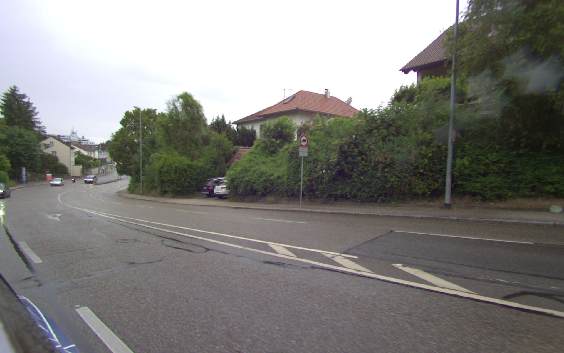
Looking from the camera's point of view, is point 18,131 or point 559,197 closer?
point 559,197

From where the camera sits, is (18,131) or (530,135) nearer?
(530,135)

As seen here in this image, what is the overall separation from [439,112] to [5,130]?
261 feet

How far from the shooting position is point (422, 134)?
1204cm

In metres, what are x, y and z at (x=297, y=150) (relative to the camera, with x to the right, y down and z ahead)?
(1.13, -1.38, 16.80)

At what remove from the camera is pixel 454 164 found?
1165 centimetres

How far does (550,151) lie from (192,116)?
28.3m

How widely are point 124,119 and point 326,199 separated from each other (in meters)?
44.3

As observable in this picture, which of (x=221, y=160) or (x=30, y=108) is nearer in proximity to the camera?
(x=221, y=160)

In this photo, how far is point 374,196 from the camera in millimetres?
13771

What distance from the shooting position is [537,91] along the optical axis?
911cm

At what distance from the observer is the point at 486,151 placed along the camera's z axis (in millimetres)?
11374

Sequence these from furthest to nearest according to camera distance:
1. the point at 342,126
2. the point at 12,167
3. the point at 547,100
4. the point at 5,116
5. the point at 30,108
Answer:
1. the point at 30,108
2. the point at 5,116
3. the point at 12,167
4. the point at 342,126
5. the point at 547,100

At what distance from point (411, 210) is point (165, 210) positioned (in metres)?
13.9

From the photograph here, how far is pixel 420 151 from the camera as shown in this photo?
473 inches

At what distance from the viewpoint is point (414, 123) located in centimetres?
1413

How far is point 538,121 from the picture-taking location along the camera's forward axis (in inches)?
393

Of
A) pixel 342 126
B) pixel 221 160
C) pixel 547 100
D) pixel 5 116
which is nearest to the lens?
pixel 547 100

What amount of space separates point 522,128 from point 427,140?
10.3ft

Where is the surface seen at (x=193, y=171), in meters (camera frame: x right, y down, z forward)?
(-8.05, -0.39, 28.11)

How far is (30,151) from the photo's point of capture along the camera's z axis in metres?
60.8

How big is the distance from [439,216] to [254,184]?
1109 centimetres

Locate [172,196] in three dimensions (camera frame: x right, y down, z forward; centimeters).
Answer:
(-1005, 199, 2810)
